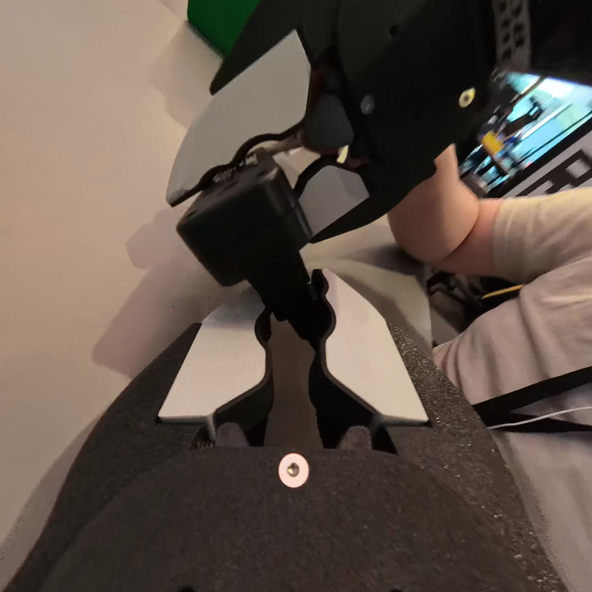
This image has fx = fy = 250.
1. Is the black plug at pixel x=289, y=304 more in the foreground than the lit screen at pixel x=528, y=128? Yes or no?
yes
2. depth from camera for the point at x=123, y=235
0.162 metres
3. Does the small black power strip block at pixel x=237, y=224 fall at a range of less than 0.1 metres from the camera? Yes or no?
yes
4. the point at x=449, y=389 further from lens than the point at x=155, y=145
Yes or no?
no
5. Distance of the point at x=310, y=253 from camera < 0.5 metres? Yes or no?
yes
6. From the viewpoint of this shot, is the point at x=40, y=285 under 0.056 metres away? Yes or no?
no
